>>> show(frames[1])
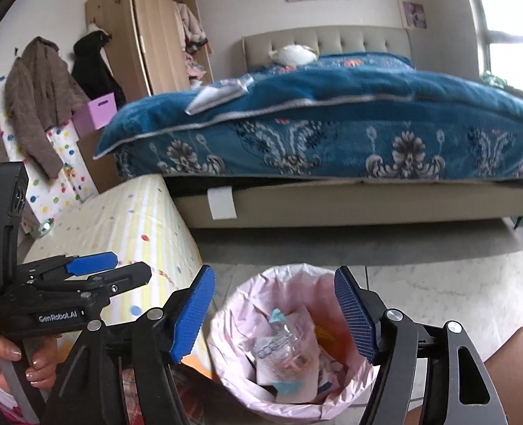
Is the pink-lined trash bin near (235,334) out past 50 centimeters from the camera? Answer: no
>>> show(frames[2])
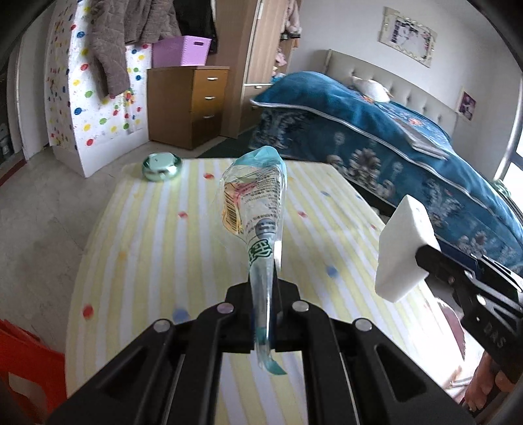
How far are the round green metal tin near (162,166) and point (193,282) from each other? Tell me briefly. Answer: They're about 19.0 centimeters apart.
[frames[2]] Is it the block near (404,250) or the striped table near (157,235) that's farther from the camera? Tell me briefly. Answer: It's the striped table.
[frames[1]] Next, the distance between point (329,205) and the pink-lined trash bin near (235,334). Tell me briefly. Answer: Best guess: 42.5 centimeters.
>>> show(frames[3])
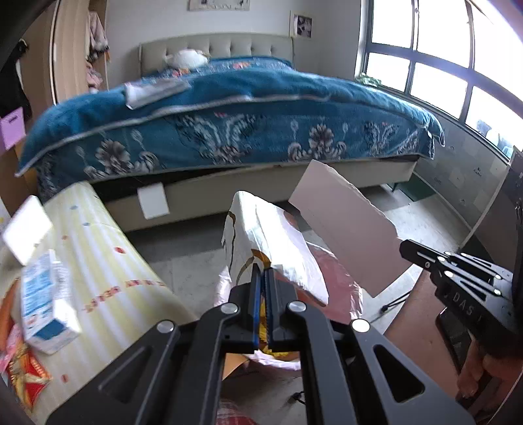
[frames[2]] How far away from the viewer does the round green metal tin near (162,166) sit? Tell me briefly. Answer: I'd say 27.1 centimeters.
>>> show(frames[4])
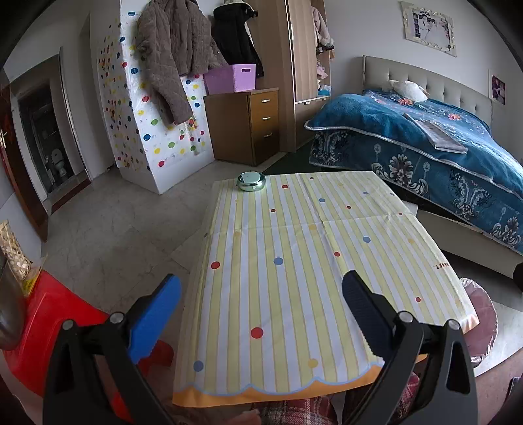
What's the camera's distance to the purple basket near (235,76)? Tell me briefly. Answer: Roughly 112.4 centimeters from the viewpoint.
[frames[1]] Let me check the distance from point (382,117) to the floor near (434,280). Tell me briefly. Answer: About 52.6 centimeters.
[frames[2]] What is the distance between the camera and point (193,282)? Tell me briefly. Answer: 17.3 centimeters or so.
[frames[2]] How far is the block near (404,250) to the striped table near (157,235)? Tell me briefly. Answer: I get 23.9 centimeters.
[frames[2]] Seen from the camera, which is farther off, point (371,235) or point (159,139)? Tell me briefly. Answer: That's point (159,139).
